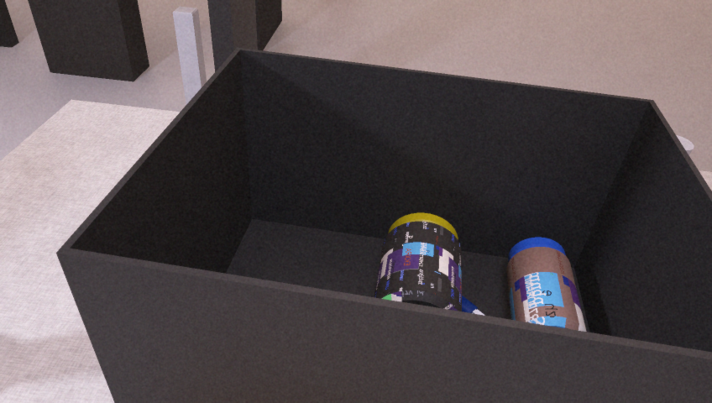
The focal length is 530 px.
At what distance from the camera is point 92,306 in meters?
0.31

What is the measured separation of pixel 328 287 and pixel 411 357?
0.28 metres

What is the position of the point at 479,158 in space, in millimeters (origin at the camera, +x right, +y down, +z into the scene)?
(128, -45, 552)

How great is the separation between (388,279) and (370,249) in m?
0.13

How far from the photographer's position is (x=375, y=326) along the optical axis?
28.4 cm

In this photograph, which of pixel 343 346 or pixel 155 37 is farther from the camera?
pixel 155 37

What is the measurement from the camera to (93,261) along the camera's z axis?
0.944 feet

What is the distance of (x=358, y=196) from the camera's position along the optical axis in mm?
606

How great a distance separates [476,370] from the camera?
29.4 centimetres

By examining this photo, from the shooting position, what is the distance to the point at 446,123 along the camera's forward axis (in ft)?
1.75

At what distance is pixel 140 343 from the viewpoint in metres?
0.33

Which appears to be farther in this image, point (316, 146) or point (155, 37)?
point (155, 37)

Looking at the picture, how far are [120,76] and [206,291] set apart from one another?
2.25m

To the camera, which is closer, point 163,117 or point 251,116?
point 251,116

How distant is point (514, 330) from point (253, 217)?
43.6 centimetres

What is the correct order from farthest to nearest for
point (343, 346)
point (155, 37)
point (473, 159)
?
1. point (155, 37)
2. point (473, 159)
3. point (343, 346)

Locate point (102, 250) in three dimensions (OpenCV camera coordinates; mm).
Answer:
(-156, 30, 325)

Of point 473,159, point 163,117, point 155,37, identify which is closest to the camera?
point 473,159

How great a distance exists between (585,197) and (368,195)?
23.4 centimetres

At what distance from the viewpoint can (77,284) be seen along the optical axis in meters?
0.30

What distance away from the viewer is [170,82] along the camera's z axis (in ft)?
7.49

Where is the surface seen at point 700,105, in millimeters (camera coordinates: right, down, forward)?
(1603, -447, 2457)

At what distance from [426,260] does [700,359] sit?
25.6cm
